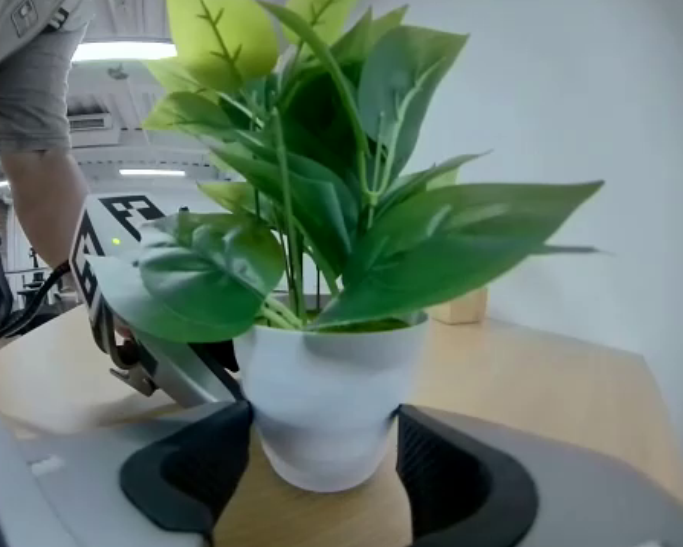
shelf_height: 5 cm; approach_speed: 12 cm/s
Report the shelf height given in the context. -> 5 cm
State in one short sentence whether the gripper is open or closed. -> The gripper is partly open, with its fingers on either side of the pot.
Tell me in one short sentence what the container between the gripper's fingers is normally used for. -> It is normally used for holding a plant.
Work out how far the pot at (324, 384) is from the camera's viewpoint. -> Around 0.070 m.
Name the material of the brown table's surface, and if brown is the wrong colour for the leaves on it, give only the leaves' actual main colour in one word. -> Green
